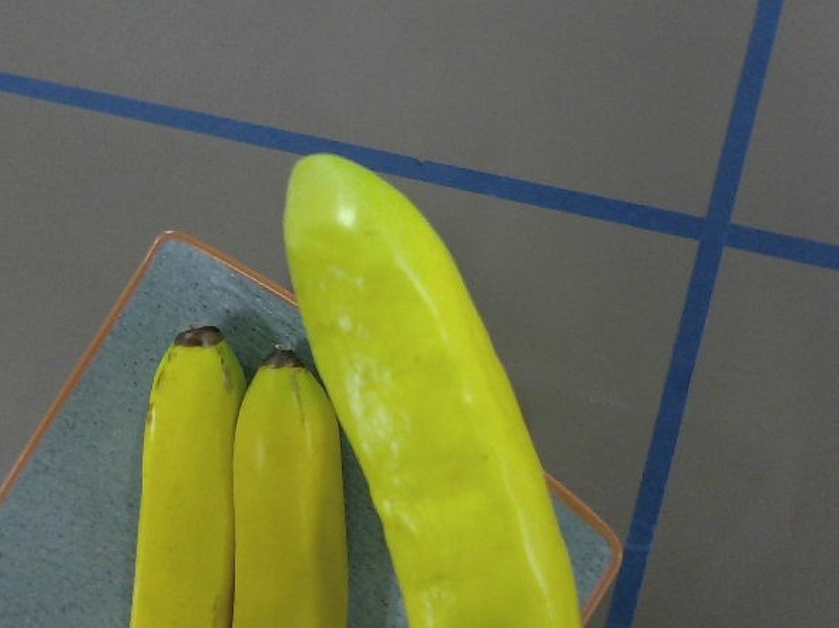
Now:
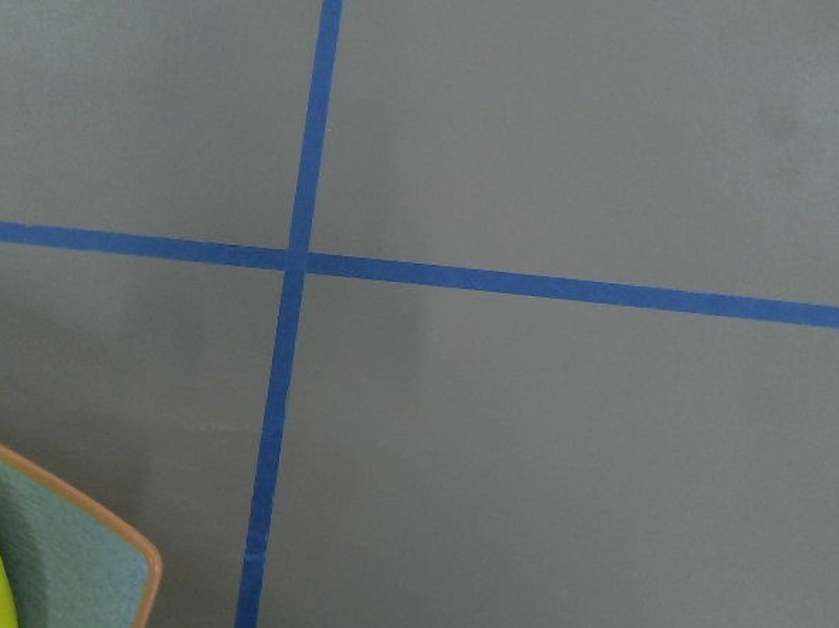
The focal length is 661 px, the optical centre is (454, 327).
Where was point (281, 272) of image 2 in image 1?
[696, 242]
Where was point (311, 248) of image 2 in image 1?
[732, 220]
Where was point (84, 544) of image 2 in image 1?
hidden
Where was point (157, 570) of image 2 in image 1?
[619, 556]
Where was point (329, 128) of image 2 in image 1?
[769, 85]
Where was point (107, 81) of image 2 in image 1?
[519, 13]
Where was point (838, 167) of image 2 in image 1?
out of view
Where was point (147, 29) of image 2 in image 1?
out of view
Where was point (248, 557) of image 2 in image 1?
[630, 546]
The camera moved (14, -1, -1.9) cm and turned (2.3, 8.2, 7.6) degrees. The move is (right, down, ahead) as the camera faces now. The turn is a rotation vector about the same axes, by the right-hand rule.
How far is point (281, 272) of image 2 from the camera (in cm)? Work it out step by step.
Same point in image 1: (696, 242)
Lens distortion: small
Without the rotation = (696, 242) rotated by (-2.3, -8.2, -7.6) degrees = (582, 248)
Parallax in x = 582 − 281 = 301 px
Pixels from centre = 582 − 454 = 128 px
Depth = (focal length × move right − pixels from centre × move ahead) ÷ parallax = (661 × 14 − 128 × (-1.9)) ÷ 301 = (9254 − (-243.2)) ÷ 301 = 9497.2 ÷ 301 = 31.6 cm
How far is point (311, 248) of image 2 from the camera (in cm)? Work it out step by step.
Same point in image 1: (732, 220)
Lens distortion: small
Without the rotation = (732, 220) rotated by (-2.3, -8.2, -7.6) degrees = (611, 223)
Parallax in x = 611 − 311 = 300 px
Pixels from centre = 611 − 454 = 157 px
Depth = (focal length × move right − pixels from centre × move ahead) ÷ parallax = (661 × 14 − 157 × (-1.9)) ÷ 300 = (9254 − (-298.3)) ÷ 300 = 9552.3 ÷ 300 = 31.8 cm
